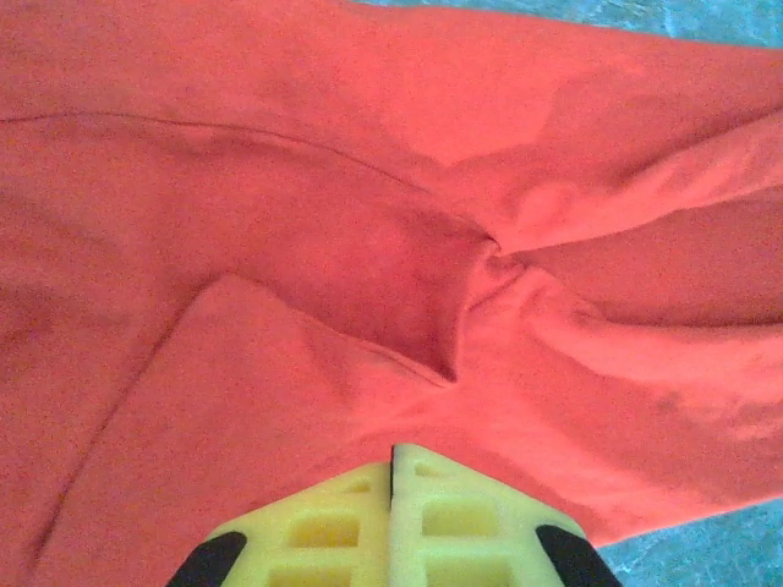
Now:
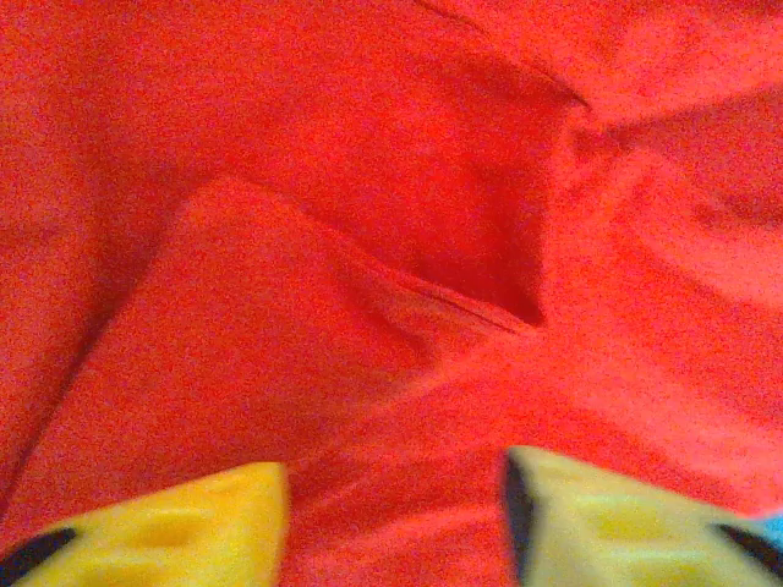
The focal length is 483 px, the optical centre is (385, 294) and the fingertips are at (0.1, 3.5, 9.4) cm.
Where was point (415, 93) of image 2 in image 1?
[380, 230]
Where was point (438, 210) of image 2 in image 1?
[389, 304]
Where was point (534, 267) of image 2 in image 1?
[452, 343]
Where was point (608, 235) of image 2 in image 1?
[510, 327]
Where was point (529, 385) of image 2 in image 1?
[449, 429]
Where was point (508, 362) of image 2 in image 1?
[434, 410]
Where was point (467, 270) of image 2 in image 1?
[406, 344]
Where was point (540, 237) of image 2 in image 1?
[457, 323]
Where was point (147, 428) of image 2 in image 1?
[161, 461]
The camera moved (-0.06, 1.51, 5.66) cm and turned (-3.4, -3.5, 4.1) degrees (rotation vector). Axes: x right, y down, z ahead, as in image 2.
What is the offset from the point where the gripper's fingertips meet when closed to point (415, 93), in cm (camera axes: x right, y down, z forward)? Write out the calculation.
Match in image 1: (380, 230)
Lens distortion: small
With the camera's turn undone = (380, 230) rotated by (3.4, 3.5, -4.1) degrees = (404, 200)
Disparity in y = 200 - 93 = 107 px
Pixels from centre = 200 - 294 = -94 px
Depth = (focal length × move down - pixels from centre × move ahead) / disparity = (483 × 1.51 - (-94) × 5.66) / 107 = (729.33 - (-532.04)) / 107 = 1261.37 / 107 = 11.8 cm
Right of the camera = (x - centre x) × depth / focal length = (415 - 385) × 11.8 / 483 = 0.7 cm
Down from the camera = (y - centre y) × depth / focal length = (93 - 294) × 11.8 / 483 = -4.9 cm
From the fingertips = (right, down, depth) - fingertips = (0.7, -4.9, 11.8) - (0.1, 3.5, 9.4) = (0.6, -8.4, 2.4) cm
Between the fingers? no
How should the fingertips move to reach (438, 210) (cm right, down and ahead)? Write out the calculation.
Match in image 1: (389, 304)
Lens distortion: small
With the camera's turn undone = (389, 304) rotated by (3.4, 3.5, -4.1) degrees = (418, 274)
Disparity in y = 274 - 210 = 64 px
Pixels from centre = 274 - 294 = -20 px
Depth = (focal length × move down - pixels from centre × move ahead) / disparity = (483 × 1.51 - (-20) × 5.66) / 64 = (729.33 - (-113.2)) / 64 = 842.53 / 64 = 13.2 cm
Right of the camera = (x - centre x) × depth / focal length = (438 - 385) × 13.2 / 483 = 1.4 cm
Down from the camera = (y - centre y) × depth / focal length = (210 - 294) × 13.2 / 483 = -2.3 cm
From the fingertips = (right, down, depth) - fingertips = (1.4, -2.3, 13.2) - (0.1, 3.5, 9.4) = (1.3, -5.8, 3.8) cm
Between the fingers? no
